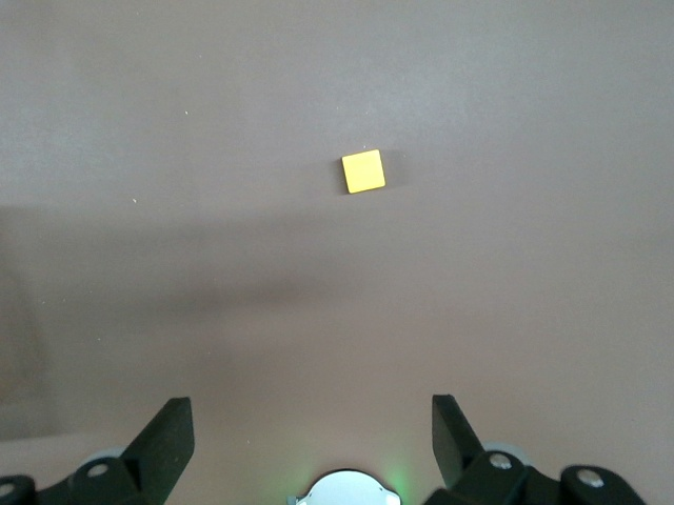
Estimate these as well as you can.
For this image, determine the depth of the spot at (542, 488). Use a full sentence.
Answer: By my estimate, the spot at (542, 488) is 10.0 cm from the camera.
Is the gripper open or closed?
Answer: It is open.
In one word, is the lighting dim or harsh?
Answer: Dim
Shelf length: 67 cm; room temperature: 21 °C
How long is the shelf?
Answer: 67 cm
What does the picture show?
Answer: A small yellow block lies on a plain greyish-brown surface, with the black fingers of a gripper at the bottom edge.
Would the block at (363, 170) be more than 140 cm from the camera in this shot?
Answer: nope
